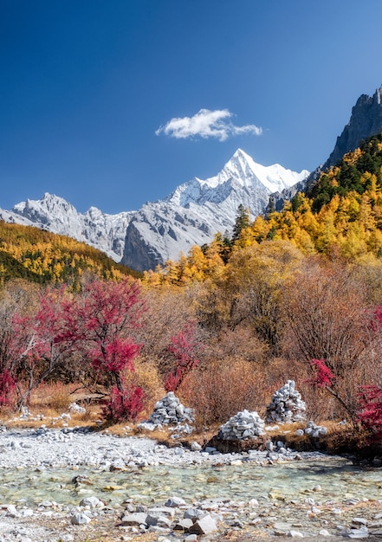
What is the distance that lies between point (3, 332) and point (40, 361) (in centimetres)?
690

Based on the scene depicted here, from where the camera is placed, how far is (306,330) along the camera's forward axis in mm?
18203

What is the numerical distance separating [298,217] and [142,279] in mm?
31201

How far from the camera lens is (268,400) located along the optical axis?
1548 centimetres

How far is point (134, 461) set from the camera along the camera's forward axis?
10.7 m

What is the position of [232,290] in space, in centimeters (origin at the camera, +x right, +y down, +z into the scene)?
(359, 168, 3534)

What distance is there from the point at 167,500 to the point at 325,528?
2.89m

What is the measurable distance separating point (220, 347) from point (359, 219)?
38.6 m

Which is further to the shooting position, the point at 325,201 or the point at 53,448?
the point at 325,201

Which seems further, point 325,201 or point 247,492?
point 325,201

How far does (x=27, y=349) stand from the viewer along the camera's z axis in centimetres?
1917

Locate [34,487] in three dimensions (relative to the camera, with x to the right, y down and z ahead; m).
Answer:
(-3.26, 4.51, 8.52)

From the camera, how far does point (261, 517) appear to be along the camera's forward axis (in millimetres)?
6391

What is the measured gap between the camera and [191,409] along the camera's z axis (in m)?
15.2

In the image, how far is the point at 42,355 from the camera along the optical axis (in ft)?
78.9

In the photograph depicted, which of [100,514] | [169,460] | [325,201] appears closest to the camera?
[100,514]

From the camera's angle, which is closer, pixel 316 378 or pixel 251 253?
pixel 316 378

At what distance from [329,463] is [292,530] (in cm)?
506

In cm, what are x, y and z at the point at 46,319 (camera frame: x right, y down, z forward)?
(-689, 233, 1950)

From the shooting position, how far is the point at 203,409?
1463 cm

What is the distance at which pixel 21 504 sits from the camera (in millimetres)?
7391

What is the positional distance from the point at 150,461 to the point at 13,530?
5.32 meters

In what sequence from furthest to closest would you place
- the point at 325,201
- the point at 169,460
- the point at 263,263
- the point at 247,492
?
the point at 325,201, the point at 263,263, the point at 169,460, the point at 247,492
